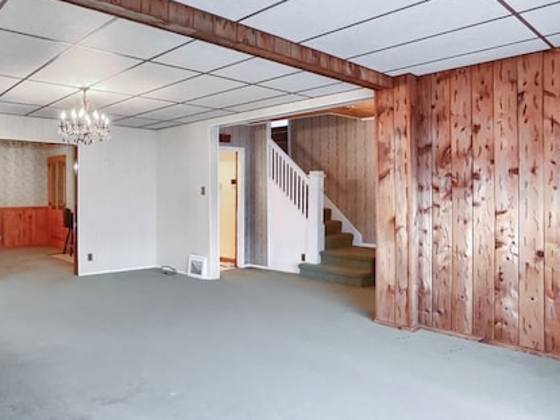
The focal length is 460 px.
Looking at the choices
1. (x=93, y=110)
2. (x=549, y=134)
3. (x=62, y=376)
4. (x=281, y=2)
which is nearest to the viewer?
(x=281, y=2)

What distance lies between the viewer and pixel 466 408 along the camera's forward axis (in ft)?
9.65

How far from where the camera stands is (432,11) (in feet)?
9.36

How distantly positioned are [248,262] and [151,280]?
2.00 meters

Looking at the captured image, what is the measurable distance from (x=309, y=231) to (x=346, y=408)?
15.1 feet

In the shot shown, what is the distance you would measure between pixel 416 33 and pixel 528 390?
8.03 feet

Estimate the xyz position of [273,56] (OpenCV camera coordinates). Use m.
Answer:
(-0.05, -1.10, 3.24)

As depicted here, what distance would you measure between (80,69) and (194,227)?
357 centimetres

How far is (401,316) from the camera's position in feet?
15.0

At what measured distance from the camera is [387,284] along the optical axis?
4675mm

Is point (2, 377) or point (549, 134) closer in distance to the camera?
point (2, 377)

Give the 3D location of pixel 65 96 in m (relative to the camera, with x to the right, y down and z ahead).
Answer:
(-2.37, -1.25, 4.77)

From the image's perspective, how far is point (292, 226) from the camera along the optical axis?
7.59m

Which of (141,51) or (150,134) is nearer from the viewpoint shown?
(141,51)

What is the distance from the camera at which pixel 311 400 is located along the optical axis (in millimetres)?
2921

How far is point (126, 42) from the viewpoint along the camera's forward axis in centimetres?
310

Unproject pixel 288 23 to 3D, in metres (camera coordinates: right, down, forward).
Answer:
(0.05, -1.21, 2.95)

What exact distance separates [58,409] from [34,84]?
10.2 feet

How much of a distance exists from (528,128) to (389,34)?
1.53 m

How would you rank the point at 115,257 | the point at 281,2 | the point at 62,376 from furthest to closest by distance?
the point at 115,257 → the point at 62,376 → the point at 281,2

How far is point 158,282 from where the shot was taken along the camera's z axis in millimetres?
6350

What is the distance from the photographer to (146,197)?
753 cm

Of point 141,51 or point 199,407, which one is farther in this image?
point 141,51
